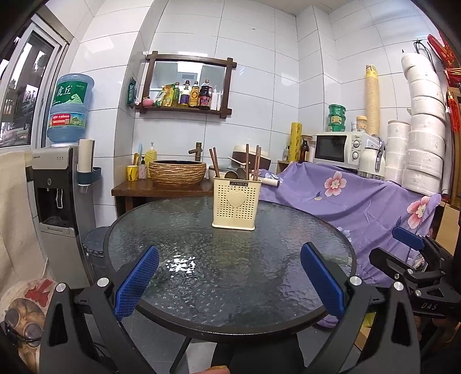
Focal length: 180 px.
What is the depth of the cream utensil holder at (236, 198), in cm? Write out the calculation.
True size ≈ 13.2 cm
Edges: (213, 202), (257, 205)
Apparent size = √((257 − 213)² + (205 − 202)²) = 44 px
Depth = focal length × true size / apparent size = 180 × 13.2 / 44 = 54.0 cm
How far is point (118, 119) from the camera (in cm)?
84.7
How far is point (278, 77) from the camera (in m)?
1.41
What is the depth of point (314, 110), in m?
1.32
